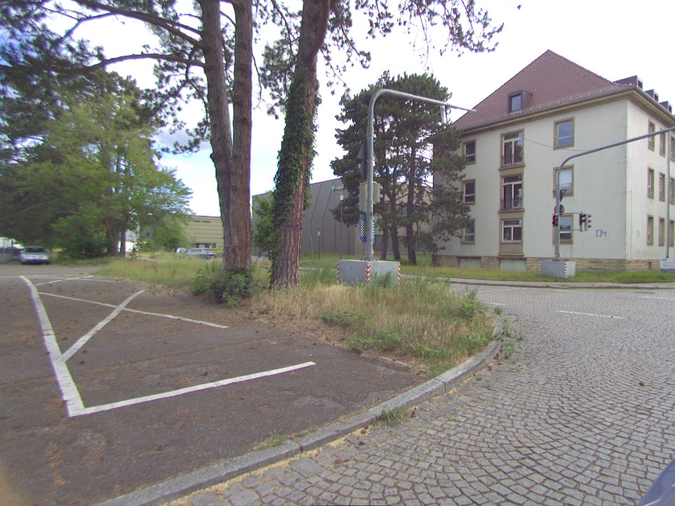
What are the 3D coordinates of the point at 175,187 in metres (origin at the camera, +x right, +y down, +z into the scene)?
(-14.51, -5.68, 38.23)

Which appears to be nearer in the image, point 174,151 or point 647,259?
point 174,151

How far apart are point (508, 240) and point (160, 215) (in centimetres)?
2933

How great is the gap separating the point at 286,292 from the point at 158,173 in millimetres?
29691

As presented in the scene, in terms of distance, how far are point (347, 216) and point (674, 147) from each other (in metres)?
28.5

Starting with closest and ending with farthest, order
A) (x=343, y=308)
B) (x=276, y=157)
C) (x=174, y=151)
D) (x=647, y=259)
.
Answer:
(x=343, y=308), (x=276, y=157), (x=174, y=151), (x=647, y=259)

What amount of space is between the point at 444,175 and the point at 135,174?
27.4 m

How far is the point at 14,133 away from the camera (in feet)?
125

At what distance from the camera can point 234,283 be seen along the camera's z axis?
31.8ft

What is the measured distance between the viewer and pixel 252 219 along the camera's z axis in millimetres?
10965

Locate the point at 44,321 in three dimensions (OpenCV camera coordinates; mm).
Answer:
(-5113, 1151, 7535)

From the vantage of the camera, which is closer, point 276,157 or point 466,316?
point 466,316

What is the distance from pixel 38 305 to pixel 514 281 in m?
18.9

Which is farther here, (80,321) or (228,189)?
(228,189)

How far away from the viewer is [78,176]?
3895 centimetres

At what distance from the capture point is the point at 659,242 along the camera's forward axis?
103ft

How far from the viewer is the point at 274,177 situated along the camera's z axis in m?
10.9

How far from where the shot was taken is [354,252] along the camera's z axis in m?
49.9

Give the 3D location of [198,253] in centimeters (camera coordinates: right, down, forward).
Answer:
(-755, 0, 2304)

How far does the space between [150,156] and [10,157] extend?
39.9ft

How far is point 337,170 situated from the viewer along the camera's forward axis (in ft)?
120

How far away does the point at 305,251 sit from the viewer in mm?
52291

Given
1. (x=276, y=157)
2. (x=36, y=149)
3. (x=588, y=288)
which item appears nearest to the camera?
(x=276, y=157)
